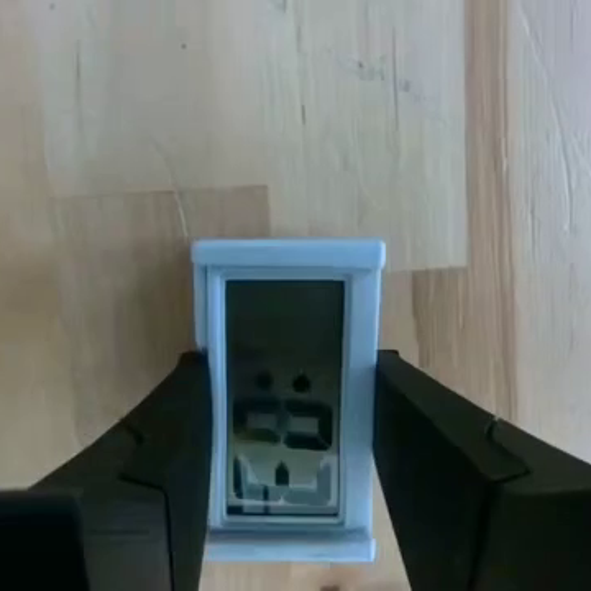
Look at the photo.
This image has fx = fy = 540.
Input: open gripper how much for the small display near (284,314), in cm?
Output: 2.3cm
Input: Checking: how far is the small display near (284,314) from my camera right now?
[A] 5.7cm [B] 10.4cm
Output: [B] 10.4cm
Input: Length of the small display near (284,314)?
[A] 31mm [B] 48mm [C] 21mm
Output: [B] 48mm
